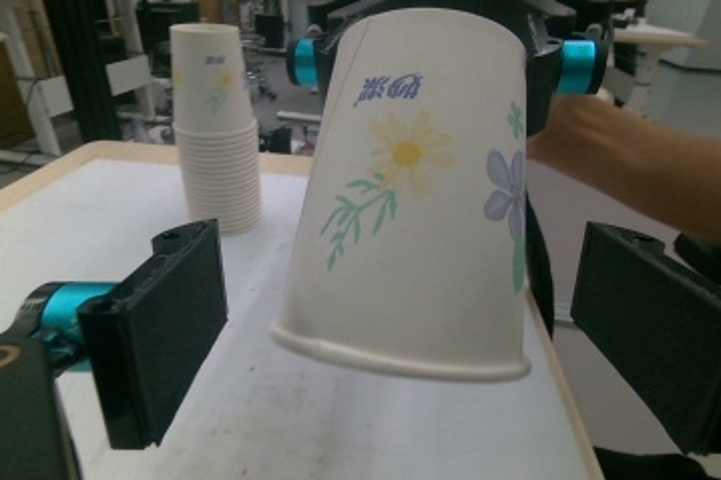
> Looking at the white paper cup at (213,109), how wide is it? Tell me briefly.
5.8 cm or so.
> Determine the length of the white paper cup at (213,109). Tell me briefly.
Looks like 8.2 cm.
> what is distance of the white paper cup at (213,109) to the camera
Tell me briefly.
Looks like 36.1 cm.
